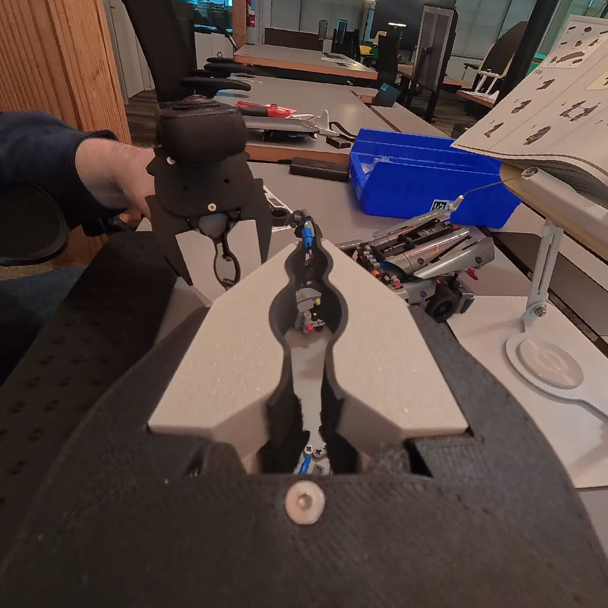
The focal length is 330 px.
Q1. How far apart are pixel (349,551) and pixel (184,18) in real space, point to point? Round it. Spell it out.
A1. six hundred fifty-six centimetres

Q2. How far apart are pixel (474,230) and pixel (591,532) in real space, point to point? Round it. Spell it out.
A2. sixty-two centimetres

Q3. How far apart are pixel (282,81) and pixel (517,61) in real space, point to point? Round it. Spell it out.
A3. one hundred seven centimetres

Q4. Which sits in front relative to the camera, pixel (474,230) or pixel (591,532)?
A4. pixel (591,532)

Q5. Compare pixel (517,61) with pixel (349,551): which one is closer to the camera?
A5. pixel (349,551)

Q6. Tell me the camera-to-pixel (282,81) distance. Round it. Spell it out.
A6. one hundred fifty-three centimetres

